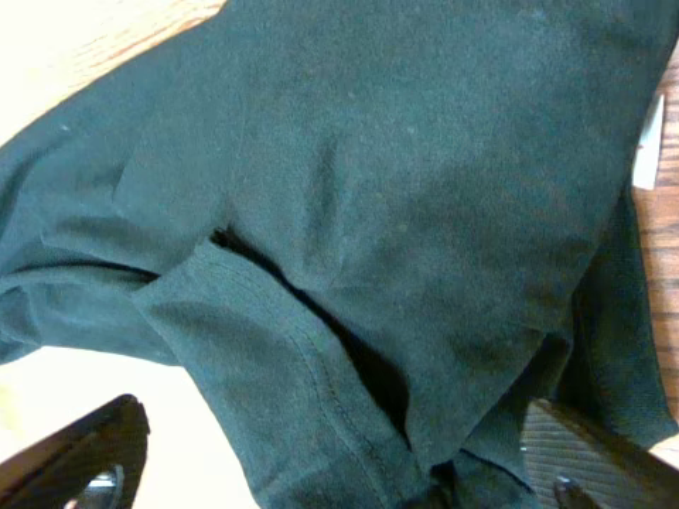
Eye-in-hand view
Checking: how far is the spot at pixel (70, 382) from my camera right now in centimeters?
=> roughly 40.0 cm
Report the point-to-point distance between the spot at pixel (70, 382) and the spot at pixel (280, 289). Give it in centimeters.
=> roughly 32.5 cm
Which has the larger distance to the camera, the spot at pixel (508, 429) or the spot at pixel (576, 127)?
=> the spot at pixel (508, 429)
